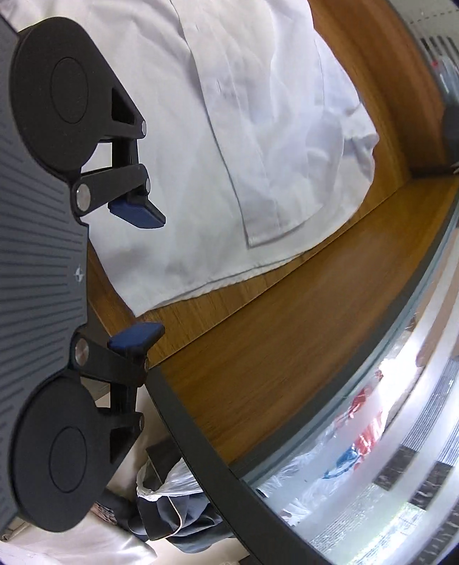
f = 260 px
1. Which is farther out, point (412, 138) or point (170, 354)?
point (412, 138)
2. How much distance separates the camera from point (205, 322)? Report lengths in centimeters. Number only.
23.6
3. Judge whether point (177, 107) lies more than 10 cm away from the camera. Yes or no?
yes
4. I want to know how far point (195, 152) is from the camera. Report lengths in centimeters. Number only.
21.3
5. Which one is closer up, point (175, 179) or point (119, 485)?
point (175, 179)
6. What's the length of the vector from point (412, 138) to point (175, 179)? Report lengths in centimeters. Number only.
49.4
